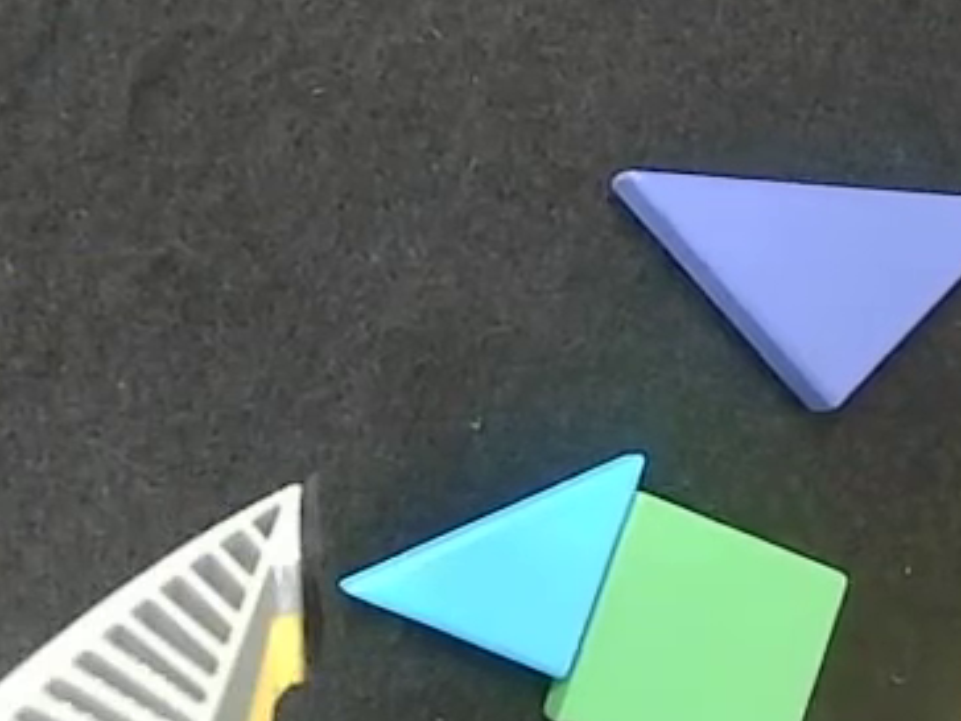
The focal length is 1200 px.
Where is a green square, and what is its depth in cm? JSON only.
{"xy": [700, 658], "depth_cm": 16.9}
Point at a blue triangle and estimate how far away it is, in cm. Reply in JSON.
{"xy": [822, 273], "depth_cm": 17.8}
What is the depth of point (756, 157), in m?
0.19
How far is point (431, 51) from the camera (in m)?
0.18
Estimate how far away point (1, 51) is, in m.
0.17
